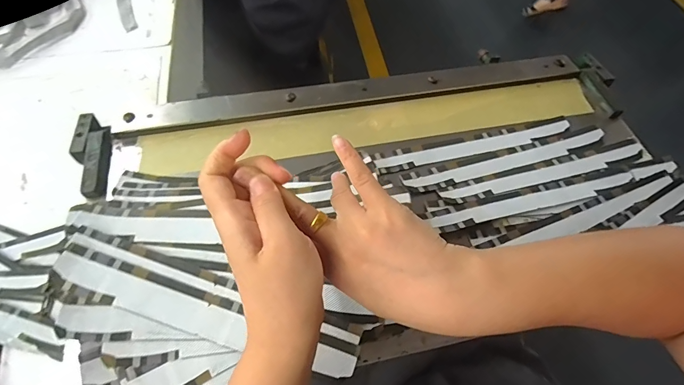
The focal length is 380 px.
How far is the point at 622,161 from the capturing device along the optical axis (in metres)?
0.43

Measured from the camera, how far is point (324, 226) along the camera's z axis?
24.2 centimetres

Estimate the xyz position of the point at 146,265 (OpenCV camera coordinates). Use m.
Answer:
(-0.170, 0.063, 0.326)

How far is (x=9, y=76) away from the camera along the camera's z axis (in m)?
0.60

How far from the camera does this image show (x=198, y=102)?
0.44 meters

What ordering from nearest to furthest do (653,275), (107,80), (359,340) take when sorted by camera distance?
(653,275), (359,340), (107,80)

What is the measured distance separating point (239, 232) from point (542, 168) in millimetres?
360

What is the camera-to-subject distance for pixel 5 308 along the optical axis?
428mm

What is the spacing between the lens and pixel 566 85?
19.49 inches

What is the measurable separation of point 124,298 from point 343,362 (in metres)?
0.19

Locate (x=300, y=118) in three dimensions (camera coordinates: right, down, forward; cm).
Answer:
(-5.0, -8.9, 45.1)

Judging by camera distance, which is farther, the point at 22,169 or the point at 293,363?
the point at 22,169

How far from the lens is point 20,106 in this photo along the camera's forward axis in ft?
1.89

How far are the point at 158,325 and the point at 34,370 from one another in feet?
0.74

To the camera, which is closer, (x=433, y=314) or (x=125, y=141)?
(x=433, y=314)

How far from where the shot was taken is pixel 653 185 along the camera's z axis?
0.41 m

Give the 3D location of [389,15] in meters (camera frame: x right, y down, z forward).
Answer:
(0.253, -0.941, 1.993)

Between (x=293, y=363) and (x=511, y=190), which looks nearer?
(x=293, y=363)

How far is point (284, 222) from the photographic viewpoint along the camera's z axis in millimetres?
214

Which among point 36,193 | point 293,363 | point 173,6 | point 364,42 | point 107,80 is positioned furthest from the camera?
point 364,42

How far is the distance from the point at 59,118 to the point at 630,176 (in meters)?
0.78

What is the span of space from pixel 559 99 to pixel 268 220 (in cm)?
44.9

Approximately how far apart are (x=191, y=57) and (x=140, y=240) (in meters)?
0.49
